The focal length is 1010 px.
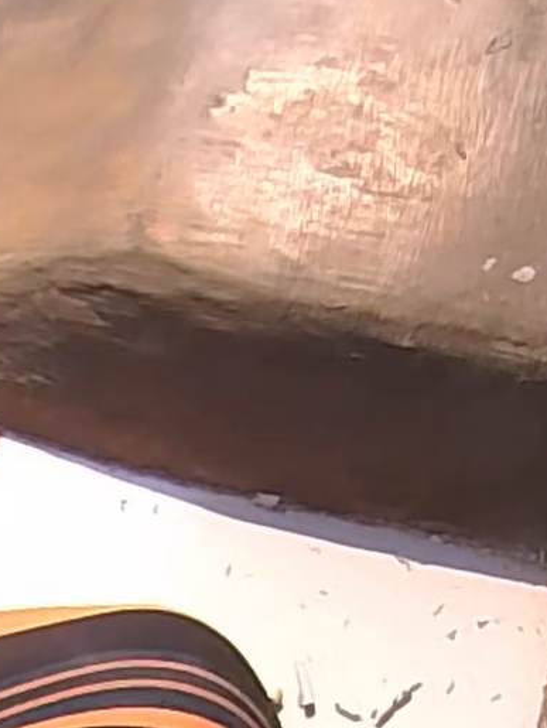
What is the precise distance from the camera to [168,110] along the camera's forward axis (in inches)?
21.24

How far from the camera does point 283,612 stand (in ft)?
1.568

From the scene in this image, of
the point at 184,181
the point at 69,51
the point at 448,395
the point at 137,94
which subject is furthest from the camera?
the point at 69,51

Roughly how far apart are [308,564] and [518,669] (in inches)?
4.25

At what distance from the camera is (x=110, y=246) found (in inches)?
19.41

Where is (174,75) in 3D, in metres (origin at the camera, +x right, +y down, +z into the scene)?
(-0.053, -0.156, 0.550)

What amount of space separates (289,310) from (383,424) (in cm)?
7.0

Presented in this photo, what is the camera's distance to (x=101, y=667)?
306 mm

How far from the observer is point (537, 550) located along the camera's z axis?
1.570 feet

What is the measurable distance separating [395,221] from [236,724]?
0.848 feet

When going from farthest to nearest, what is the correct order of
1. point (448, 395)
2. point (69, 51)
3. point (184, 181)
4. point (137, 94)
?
point (69, 51)
point (137, 94)
point (184, 181)
point (448, 395)

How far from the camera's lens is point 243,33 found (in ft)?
1.824

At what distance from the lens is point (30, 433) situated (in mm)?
532

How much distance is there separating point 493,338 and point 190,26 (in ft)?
0.867

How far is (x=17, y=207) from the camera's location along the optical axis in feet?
1.797

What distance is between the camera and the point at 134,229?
0.492 m

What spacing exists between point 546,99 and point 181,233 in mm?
196

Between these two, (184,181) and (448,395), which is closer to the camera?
(448,395)

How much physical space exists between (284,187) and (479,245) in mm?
100

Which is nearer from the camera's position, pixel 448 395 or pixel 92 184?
pixel 448 395

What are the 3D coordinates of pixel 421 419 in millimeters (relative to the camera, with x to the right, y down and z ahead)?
(69, 26, 466)

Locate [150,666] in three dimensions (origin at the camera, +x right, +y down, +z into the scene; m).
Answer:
(-0.037, 0.092, 0.307)
